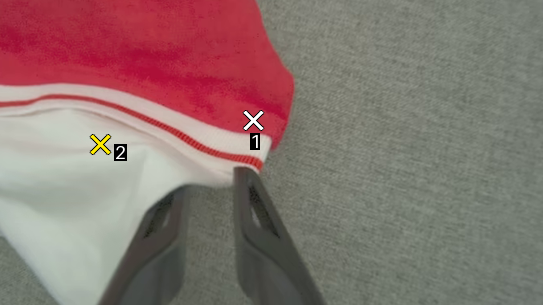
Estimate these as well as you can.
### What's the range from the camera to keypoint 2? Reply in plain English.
Looks like 11 cm.

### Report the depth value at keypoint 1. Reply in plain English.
The camera is 13 cm from keypoint 1.

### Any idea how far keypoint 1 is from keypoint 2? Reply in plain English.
Close to 5 cm.

